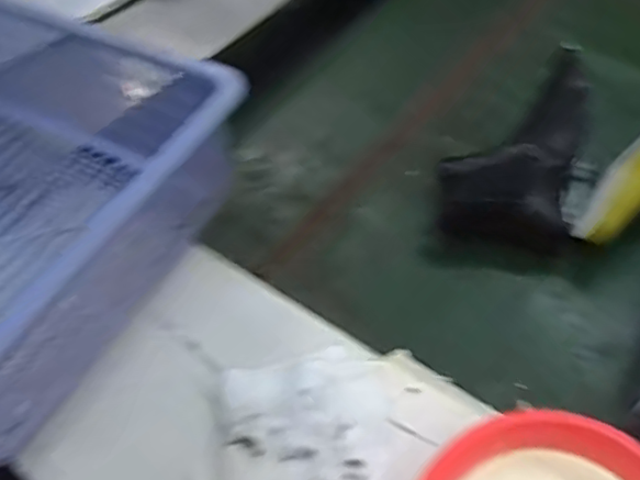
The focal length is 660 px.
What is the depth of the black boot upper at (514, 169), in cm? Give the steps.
Opposite edges: (561, 45), (560, 248)
True size ≈ 21.7 cm
Size in pixels = √((561 - 560)² + (248 - 45)²) = 203 px
Depth = focal length × true size / size in pixels = 660 × 21.7 / 203 = 70.6 cm
